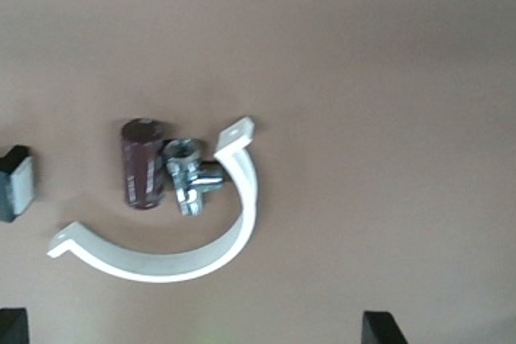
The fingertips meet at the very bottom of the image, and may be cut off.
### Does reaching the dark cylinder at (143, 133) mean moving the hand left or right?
left

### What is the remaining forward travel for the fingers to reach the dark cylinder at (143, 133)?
~8.8 inches

